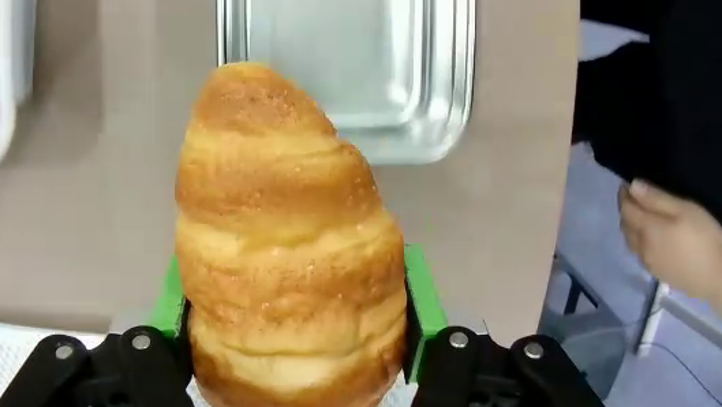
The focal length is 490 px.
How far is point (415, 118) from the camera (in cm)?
27.8
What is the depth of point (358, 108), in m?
0.291
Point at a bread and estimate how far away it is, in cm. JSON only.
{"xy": [288, 273], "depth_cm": 9.6}
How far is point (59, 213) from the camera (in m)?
0.289
